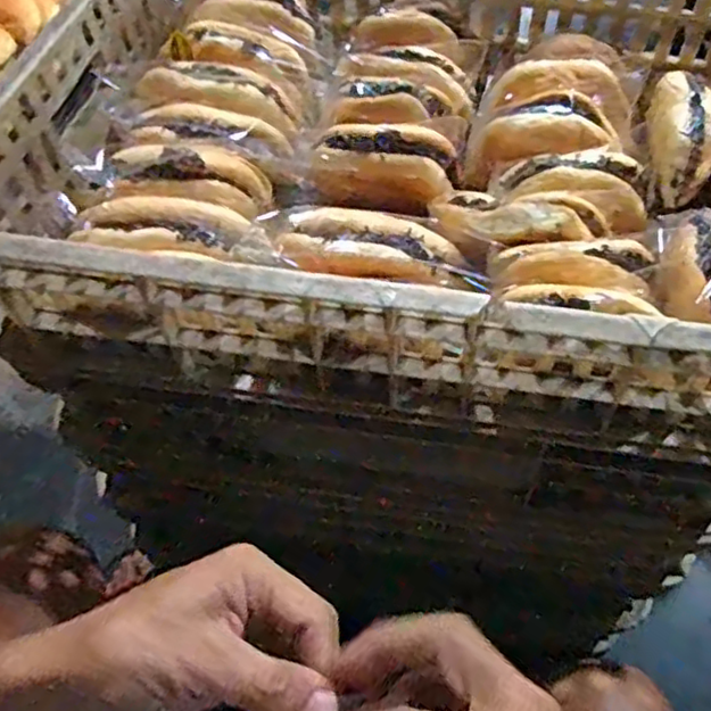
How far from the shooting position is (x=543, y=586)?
0.645m

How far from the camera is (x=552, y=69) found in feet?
2.003

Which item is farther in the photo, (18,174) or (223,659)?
(18,174)

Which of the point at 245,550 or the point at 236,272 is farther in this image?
the point at 236,272

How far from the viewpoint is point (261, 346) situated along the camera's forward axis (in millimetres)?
501

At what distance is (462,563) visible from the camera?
0.649 m

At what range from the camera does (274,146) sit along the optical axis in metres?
0.609

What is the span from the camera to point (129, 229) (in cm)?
53.9

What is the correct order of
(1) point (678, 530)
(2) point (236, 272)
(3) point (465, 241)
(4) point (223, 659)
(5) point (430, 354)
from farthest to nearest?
(1) point (678, 530) → (3) point (465, 241) → (5) point (430, 354) → (2) point (236, 272) → (4) point (223, 659)

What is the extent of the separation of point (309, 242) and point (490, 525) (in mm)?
292

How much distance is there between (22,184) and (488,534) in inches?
18.17

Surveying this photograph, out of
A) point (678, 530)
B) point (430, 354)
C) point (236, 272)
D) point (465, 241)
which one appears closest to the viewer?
point (236, 272)

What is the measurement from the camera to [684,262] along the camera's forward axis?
0.472 m

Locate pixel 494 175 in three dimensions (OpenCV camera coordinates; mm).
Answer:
(119, -154, 601)

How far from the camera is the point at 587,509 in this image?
597 millimetres

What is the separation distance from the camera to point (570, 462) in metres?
0.578

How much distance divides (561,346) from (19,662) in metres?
0.305

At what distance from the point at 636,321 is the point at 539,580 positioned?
33.2cm

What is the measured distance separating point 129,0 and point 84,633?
1.877ft

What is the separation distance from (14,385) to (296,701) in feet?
3.277

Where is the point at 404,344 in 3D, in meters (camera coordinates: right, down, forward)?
(0.034, -0.008, 0.483)

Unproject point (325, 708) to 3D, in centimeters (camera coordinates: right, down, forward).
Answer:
(-1.0, 14.3, 31.4)

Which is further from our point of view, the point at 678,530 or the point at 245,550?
the point at 678,530
